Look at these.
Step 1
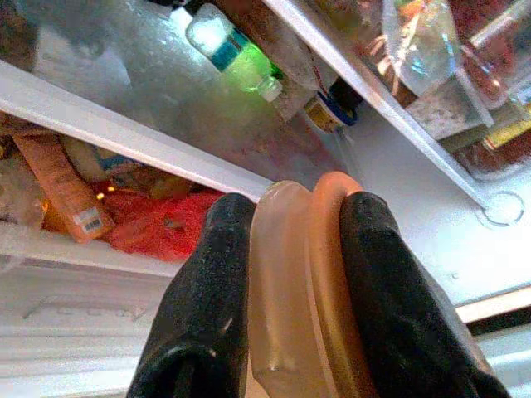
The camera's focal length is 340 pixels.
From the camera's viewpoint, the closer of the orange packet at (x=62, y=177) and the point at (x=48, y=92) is the point at (x=48, y=92).
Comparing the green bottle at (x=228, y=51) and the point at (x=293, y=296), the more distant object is the green bottle at (x=228, y=51).
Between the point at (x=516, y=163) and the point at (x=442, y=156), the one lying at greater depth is the point at (x=516, y=163).
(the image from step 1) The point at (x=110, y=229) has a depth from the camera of 435 millimetres.
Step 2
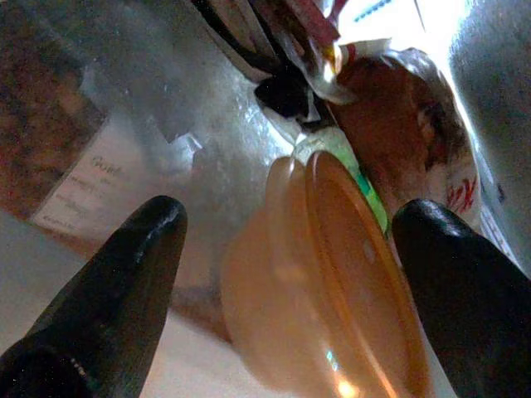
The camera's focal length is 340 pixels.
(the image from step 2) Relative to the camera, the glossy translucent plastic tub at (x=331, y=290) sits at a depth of 111 millimetres.
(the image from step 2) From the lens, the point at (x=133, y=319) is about 63 millimetres away.
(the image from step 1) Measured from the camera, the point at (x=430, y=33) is 209 millimetres away.
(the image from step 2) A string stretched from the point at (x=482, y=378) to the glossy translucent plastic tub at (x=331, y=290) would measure 50 millimetres.
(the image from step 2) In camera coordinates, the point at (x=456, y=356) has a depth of 71 millimetres.
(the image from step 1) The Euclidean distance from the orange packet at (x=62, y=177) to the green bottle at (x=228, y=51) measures 250 millimetres.
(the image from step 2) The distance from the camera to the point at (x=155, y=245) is 76 millimetres.
